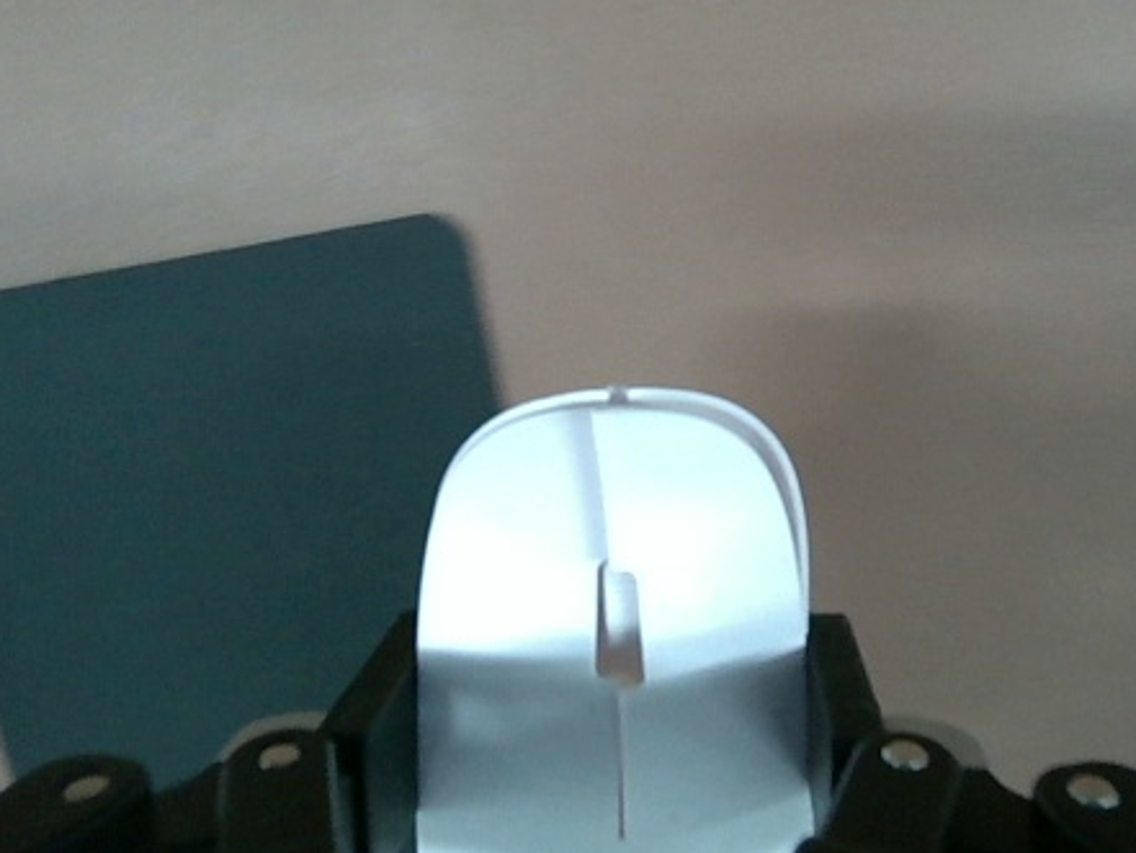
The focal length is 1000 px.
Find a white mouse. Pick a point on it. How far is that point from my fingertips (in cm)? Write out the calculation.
Where the fingertips would meet: at (620, 695), depth ≈ 16.4 cm
White mouse: at (614, 563), depth ≈ 14.6 cm
Ahead = object depth − fingertip depth = 14.6 − 16.4 = -1.8 cm
Right of the fingertips ≈ 0.0 cm
Down from the fingertips ≈ -2.6 cm
Straight-line distance = √(ahead² + right² + down²) = √((-1.8)² + 0.0² + (-2.6)²) = 3.2 cm
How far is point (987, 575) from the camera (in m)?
0.273
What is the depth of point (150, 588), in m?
0.273
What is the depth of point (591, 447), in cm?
14.7
